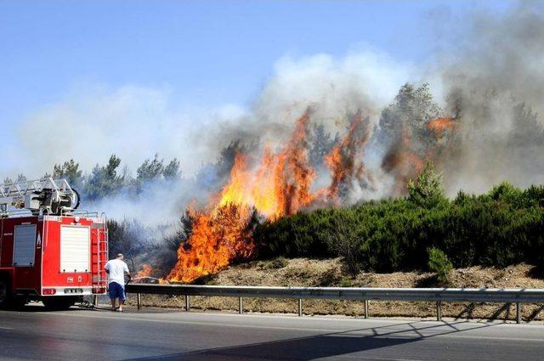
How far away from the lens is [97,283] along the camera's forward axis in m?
20.3

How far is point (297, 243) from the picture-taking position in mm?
25203

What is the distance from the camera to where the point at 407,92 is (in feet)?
145

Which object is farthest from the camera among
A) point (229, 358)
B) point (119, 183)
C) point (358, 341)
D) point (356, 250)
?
point (119, 183)

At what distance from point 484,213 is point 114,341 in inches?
534

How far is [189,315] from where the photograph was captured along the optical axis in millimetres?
18016

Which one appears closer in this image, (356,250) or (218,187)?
(356,250)

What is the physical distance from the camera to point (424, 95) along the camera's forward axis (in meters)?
44.4

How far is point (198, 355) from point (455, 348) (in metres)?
3.97

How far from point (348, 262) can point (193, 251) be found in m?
6.49

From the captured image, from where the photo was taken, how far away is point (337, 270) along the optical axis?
22453 millimetres

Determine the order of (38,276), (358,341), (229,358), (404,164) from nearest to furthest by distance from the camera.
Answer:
(229,358) → (358,341) → (38,276) → (404,164)

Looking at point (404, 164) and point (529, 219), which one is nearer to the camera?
point (529, 219)

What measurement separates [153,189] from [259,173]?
756 centimetres

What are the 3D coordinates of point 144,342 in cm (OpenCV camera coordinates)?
(-221, 280, 1218)

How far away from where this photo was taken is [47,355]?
10719 mm

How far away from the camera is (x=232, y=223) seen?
1046 inches

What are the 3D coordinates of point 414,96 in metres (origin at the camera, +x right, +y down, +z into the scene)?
(8.93, -5.28, 44.28)

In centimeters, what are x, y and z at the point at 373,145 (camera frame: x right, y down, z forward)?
(581, -199, 4038)

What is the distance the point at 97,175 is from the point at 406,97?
1007 inches

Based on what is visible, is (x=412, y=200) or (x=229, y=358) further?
(x=412, y=200)

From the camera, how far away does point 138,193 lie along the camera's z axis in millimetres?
35969

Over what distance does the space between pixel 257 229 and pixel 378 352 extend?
16358 millimetres
